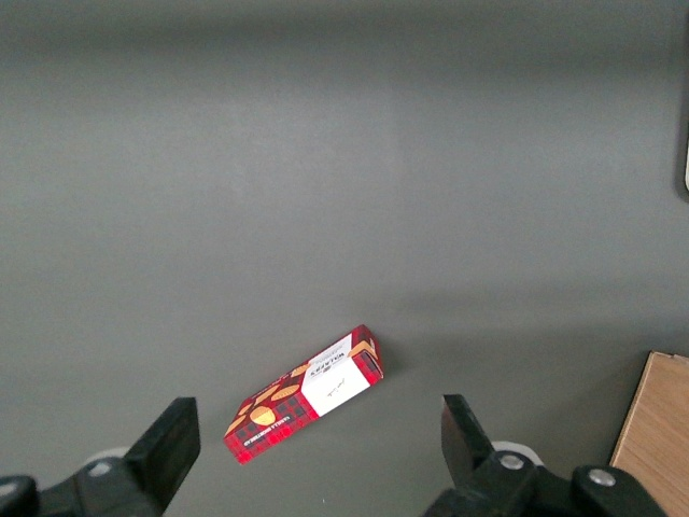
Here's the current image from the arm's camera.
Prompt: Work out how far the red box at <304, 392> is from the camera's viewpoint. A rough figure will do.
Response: 48 cm

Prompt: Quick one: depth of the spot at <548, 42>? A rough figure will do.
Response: 50 cm

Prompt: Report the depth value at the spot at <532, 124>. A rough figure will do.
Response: 52 cm

